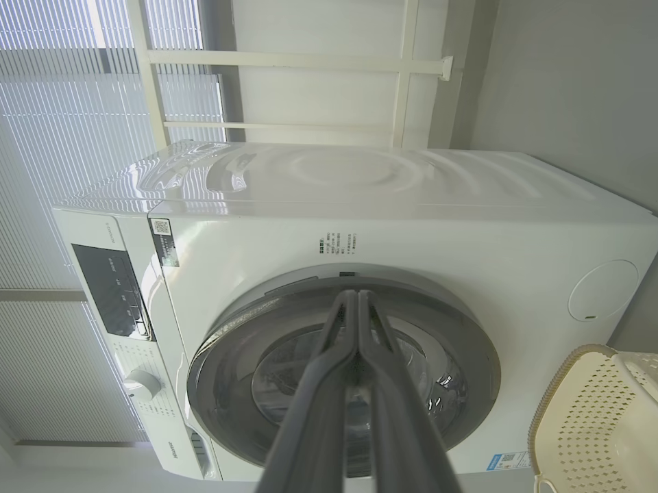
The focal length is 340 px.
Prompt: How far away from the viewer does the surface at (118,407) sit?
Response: Approx. 1.876 metres.

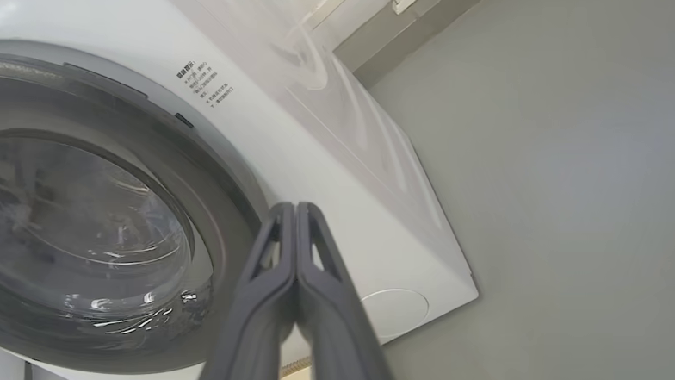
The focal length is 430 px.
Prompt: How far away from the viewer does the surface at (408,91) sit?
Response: Approx. 1.104 metres.

